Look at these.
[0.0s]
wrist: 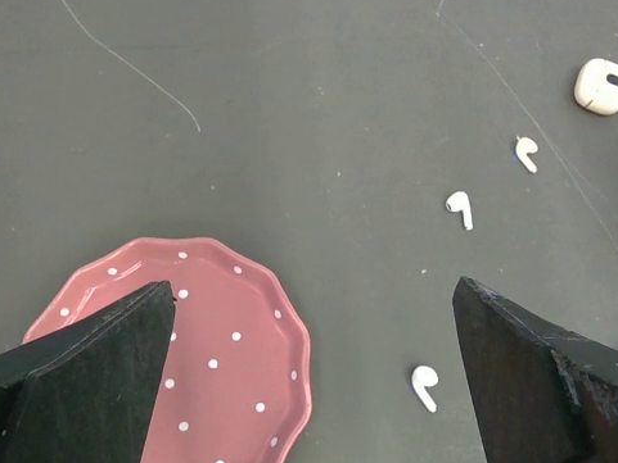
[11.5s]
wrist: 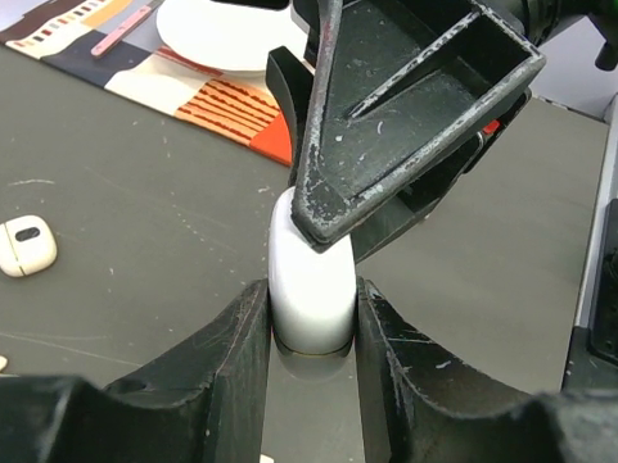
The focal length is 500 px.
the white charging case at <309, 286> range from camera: 12.3 cm
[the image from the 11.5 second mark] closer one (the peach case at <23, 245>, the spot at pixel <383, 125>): The spot at pixel <383, 125>
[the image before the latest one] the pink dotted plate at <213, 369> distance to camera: 35.1 cm
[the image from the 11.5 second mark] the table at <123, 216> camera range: 46.0 cm
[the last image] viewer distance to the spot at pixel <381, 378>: 8.5 cm
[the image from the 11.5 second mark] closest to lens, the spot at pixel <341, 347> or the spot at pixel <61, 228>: The spot at pixel <341, 347>
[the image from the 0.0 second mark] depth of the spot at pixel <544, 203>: 42.6 cm
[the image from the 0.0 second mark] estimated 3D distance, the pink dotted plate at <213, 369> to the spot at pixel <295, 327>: 6.4 cm
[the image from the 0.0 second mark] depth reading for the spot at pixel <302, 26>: 48.2 cm
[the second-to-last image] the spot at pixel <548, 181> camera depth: 43.4 cm
